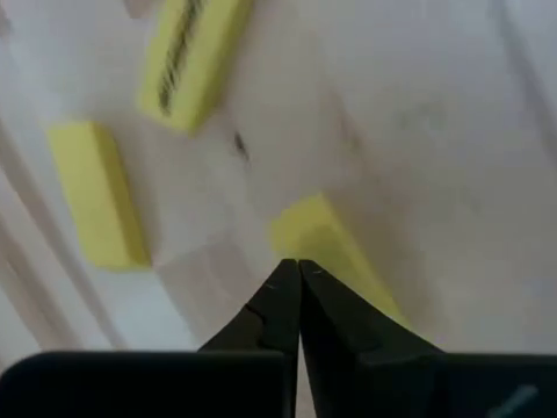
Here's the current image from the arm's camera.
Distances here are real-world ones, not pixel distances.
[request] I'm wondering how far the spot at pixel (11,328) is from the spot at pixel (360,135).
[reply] 7.5 inches
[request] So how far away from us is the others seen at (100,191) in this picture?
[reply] 5.1 inches
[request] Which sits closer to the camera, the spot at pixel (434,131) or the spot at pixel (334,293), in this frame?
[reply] the spot at pixel (334,293)
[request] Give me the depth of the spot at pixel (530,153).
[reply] 3.9 inches
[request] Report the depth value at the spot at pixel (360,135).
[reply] 4.3 inches
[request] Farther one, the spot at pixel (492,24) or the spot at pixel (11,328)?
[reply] the spot at pixel (11,328)
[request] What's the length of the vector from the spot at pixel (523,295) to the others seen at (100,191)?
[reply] 5.4 inches
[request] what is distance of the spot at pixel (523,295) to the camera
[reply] 4.4 inches
